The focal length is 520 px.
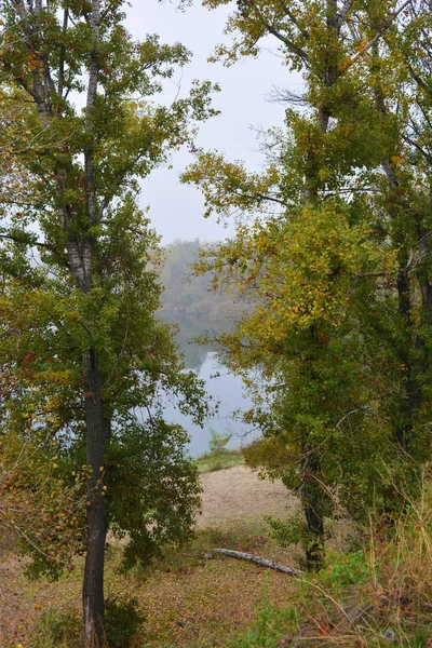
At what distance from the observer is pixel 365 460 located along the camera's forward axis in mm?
9422

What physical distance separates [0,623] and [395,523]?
501 centimetres

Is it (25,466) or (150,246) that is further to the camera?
(150,246)

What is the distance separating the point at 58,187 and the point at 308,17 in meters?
6.20

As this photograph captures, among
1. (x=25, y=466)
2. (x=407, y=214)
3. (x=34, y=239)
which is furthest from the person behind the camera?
(x=407, y=214)

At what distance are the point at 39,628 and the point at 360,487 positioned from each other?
6.11m

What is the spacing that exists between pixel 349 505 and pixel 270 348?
11.2ft

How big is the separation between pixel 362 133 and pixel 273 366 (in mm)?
5115

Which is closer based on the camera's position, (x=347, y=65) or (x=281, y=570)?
(x=347, y=65)

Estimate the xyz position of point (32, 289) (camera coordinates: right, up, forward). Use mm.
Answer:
(-3780, 703, 10742)

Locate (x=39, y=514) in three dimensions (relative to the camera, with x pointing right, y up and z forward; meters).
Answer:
(-2.30, -2.49, 6.79)

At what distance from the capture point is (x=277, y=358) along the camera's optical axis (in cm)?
1152

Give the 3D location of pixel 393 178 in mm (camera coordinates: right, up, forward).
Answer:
(4307, 3521, 12609)

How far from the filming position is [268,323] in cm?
906

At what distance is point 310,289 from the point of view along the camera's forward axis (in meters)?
8.88

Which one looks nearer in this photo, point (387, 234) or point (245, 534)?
point (387, 234)

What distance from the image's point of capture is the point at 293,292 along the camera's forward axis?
9320 mm

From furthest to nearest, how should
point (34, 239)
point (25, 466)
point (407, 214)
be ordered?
1. point (407, 214)
2. point (34, 239)
3. point (25, 466)

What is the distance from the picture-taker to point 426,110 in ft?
39.9

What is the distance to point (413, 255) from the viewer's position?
11.9 metres

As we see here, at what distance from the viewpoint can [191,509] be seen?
11.7m

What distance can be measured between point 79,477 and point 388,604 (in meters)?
6.98

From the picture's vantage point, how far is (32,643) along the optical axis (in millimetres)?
8188
